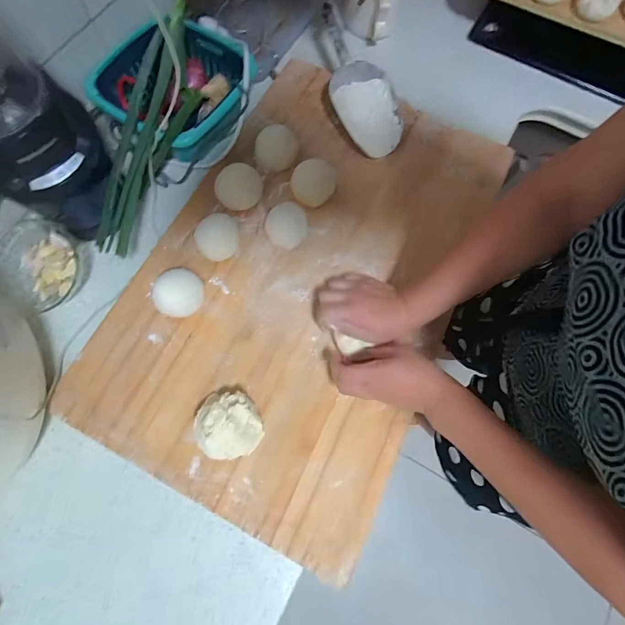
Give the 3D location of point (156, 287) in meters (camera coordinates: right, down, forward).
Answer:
(-0.195, -0.033, 0.448)

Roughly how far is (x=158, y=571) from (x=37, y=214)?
1.479ft

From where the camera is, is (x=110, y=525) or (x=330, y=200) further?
(x=330, y=200)

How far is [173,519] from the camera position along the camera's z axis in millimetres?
444

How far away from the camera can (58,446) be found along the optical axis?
43.9cm

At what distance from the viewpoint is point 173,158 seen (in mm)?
549

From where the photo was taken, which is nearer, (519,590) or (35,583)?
(35,583)

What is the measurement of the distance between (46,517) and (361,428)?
1.251 ft

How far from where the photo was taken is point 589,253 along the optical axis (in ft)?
0.83

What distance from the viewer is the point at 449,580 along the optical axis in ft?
3.96

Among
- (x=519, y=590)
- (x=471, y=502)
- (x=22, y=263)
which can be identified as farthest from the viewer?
(x=519, y=590)

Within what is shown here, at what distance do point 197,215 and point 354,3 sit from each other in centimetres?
46.6

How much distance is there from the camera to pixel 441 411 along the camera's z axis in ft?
1.25

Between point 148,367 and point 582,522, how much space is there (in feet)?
1.47

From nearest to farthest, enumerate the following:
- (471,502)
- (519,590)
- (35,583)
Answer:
(35,583) < (471,502) < (519,590)

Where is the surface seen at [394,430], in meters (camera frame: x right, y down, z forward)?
(0.099, 0.142, 0.466)

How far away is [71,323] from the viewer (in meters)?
0.48

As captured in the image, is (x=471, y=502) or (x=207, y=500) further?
(x=471, y=502)

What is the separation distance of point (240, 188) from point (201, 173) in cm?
9.9

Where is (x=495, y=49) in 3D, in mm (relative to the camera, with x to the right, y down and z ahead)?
(360, -520, 696)

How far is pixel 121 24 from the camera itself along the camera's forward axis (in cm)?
49.8

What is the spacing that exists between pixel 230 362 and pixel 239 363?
0.01 meters

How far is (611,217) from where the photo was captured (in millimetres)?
233
